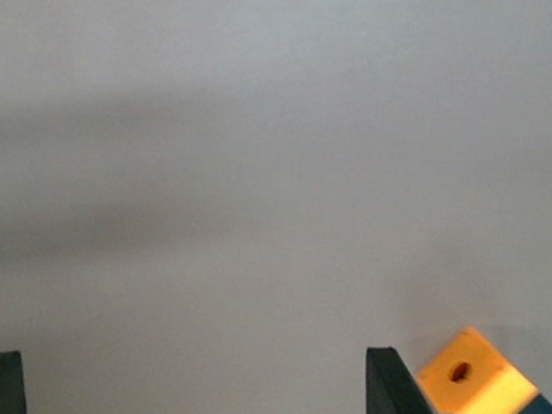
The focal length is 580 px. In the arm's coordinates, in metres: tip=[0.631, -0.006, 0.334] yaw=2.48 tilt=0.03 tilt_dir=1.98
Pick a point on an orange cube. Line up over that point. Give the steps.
Orange cube: at (471, 374)
Where the gripper would land: (205, 163)
Offset right in the picture ≈ 0.222 m
Offset up in the picture ≈ -0.178 m
Picture right, in the arm's axes = (cos(yaw), sin(yaw)) = (cos(2.48), sin(2.48)) = (-0.789, 0.614)
Picture up, in the arm's axes = (-sin(yaw), cos(yaw)) = (-0.614, -0.789)
Move = offset right × picture right + offset up × picture up = 0.222 × (-0.789, 0.614) + (-0.178) × (-0.614, -0.789) = (-0.066, 0.277) m
Goal = tip + move = (0.631, -0.006) + (-0.066, 0.277) = (0.565, 0.271) m
Length of the move = √((-0.066)² + 0.277²) = 0.285 m
Lined up to begin with (within 0.02 m)? 0.285 ≥ 0.02, so no
